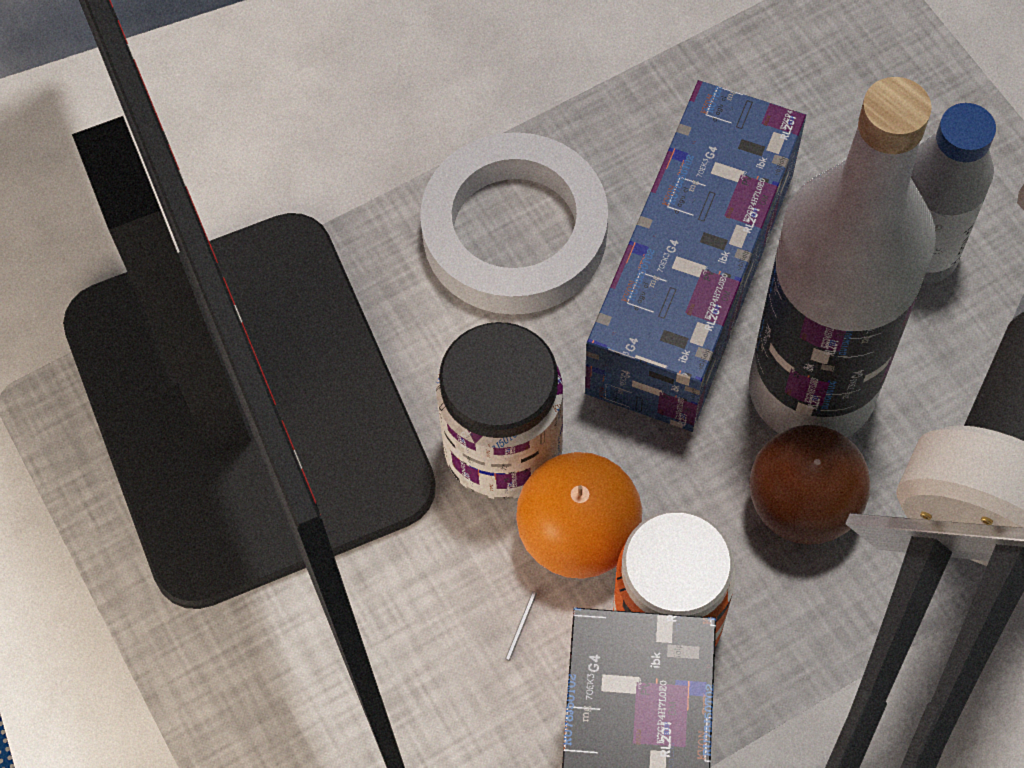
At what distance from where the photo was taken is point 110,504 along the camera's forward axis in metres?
1.077

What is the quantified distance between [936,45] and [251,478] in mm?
520

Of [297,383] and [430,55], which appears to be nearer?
[297,383]

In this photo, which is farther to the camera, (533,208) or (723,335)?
(533,208)

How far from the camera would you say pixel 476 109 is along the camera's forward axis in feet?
3.882

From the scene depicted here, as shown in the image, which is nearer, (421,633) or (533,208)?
(421,633)

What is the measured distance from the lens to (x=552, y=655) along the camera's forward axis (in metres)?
1.033

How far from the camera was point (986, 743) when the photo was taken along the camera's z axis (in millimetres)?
1007

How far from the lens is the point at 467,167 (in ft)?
3.731

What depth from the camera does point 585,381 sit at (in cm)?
108.1

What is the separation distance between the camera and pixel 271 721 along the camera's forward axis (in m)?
1.021

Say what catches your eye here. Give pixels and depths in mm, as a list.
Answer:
- jar (499, 408): 983 mm

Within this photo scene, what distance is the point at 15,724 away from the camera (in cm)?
102.4

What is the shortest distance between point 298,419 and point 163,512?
0.094m

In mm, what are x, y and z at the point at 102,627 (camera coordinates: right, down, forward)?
(-231, 138, 1046)

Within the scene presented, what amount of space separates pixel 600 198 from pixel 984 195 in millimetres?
228

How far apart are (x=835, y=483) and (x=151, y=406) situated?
0.399m

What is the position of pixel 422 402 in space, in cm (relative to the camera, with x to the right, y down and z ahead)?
(-5.3, 1.1, 109.9)
